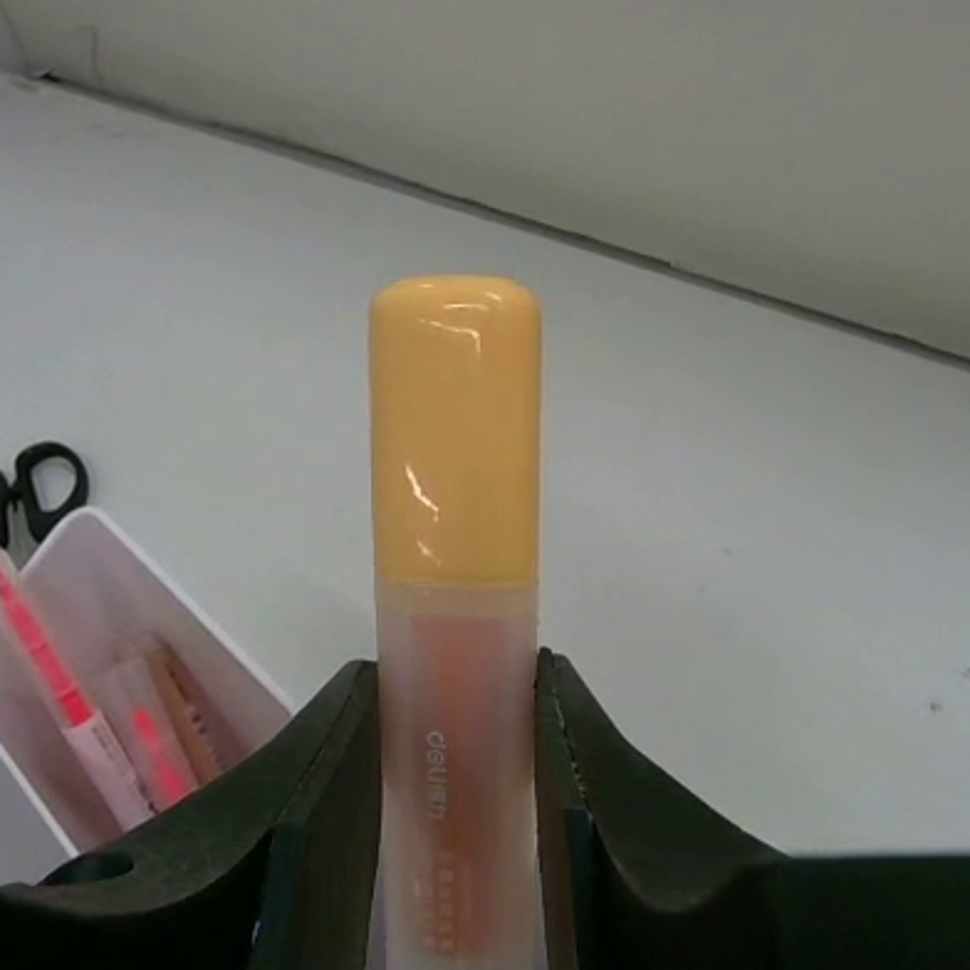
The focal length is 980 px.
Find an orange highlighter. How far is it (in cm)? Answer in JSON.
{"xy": [456, 337], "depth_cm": 12.8}
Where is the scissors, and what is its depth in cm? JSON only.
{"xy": [11, 496], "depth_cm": 42.8}
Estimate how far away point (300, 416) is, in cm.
45.3
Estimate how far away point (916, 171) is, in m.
0.408
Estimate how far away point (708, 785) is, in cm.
31.1
